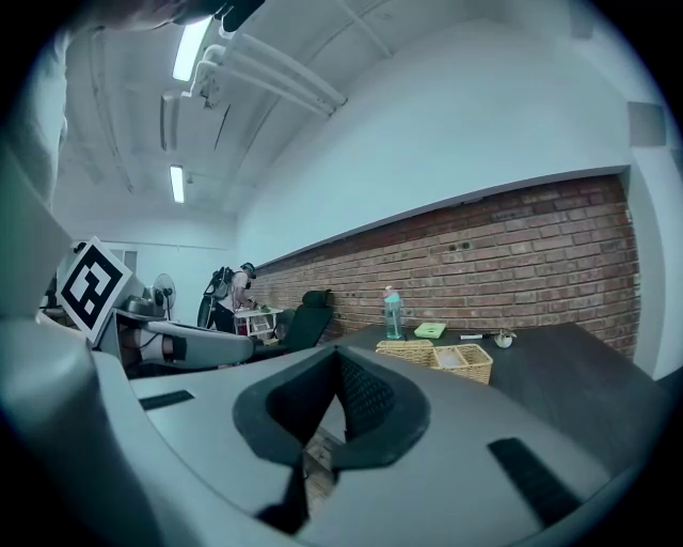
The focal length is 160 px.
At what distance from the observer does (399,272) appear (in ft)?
3.313

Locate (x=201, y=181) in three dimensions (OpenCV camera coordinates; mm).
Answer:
(-2904, -1844, 2465)

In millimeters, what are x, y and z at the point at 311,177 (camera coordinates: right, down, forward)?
(-305, -933, 1493)

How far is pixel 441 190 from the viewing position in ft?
2.298

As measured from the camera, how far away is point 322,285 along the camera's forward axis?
5.053 feet

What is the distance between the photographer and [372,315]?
1.140m

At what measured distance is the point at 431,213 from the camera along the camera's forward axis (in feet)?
2.817

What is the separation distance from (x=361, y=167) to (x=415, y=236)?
0.638 metres

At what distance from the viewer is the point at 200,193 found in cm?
284.4

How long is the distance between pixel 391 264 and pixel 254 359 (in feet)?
3.335

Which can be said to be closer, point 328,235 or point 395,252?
point 395,252

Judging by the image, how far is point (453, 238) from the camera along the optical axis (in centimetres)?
78.2

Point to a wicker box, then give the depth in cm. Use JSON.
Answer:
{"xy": [461, 360], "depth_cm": 32.3}

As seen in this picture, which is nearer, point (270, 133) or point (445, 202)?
point (445, 202)

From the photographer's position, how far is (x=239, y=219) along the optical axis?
3.705 m

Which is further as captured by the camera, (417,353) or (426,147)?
(426,147)

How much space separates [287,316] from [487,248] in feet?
6.655

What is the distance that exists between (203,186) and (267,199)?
6.426ft
